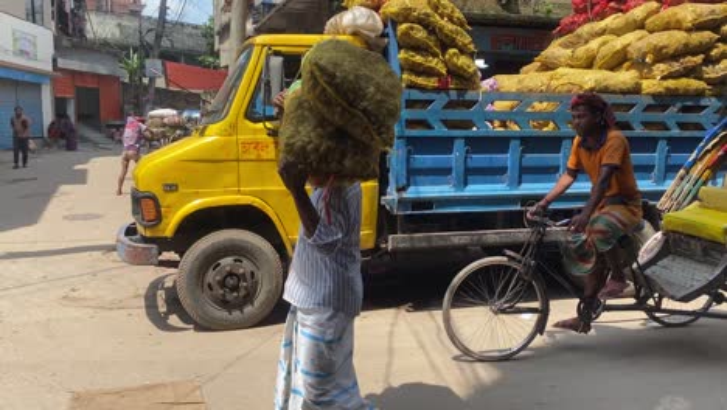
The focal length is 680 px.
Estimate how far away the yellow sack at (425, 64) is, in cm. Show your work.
Edges: (398, 58), (446, 68)
True size ≈ 36.9 cm
Size in pixels = √((446 - 398)² + (68 - 58)²) = 49 px
Depth = focal length × true size / size in pixels = 680 × 36.9 / 49 = 512.1 cm
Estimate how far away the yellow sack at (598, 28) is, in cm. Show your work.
Edges: (573, 33), (618, 15)
True size ≈ 46.5 cm
Size in pixels = √((618 - 573)² + (33 - 15)²) = 48 px
Depth = focal length × true size / size in pixels = 680 × 46.5 / 48 = 658.8 cm
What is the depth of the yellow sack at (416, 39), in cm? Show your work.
Edges: (396, 32), (439, 44)
True size ≈ 34.0 cm
Size in pixels = √((439 - 396)² + (44 - 32)²) = 45 px
Depth = focal length × true size / size in pixels = 680 × 34.0 / 45 = 513.8 cm
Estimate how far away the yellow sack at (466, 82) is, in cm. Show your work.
Edges: (450, 82), (480, 83)
True size ≈ 23.5 cm
Size in pixels = √((480 - 450)² + (83 - 82)²) = 30 px
Depth = focal length × true size / size in pixels = 680 × 23.5 / 30 = 532.7 cm
